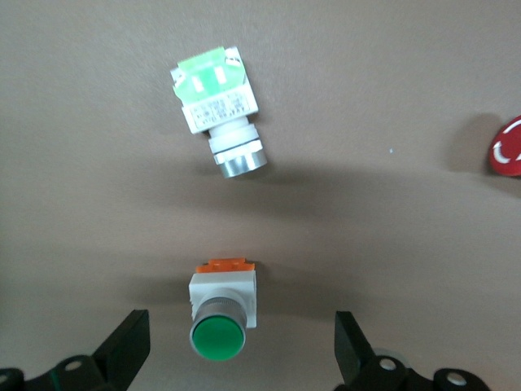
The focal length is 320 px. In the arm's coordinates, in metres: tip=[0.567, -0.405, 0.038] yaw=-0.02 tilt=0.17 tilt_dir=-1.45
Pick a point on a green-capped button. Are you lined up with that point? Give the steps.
Green-capped button: pixel (220, 314)
Spot straight below the gripper: (243, 318)
Offset right in the image ~ -0.011 m
Offset up in the image ~ 0.007 m
Image right, in the arm's axes = (cos(yaw), sin(yaw)) = (cos(-0.02), sin(-0.02)) = (1.000, -0.020)
Image up, in the arm's axes = (-sin(yaw), cos(yaw)) = (0.020, 1.000)
Move = offset right * image right + offset up * image up = -0.011 * (1.000, -0.020) + 0.007 * (0.020, 1.000) = (-0.011, 0.007) m
New position = tip + move = (0.567, -0.405) + (-0.011, 0.007) = (0.556, -0.398) m
Length of the move = sqrt((-0.011)**2 + 0.007**2) = 0.013 m
Lined up (within 0.02 m)? 0.013 < 0.02, so yes
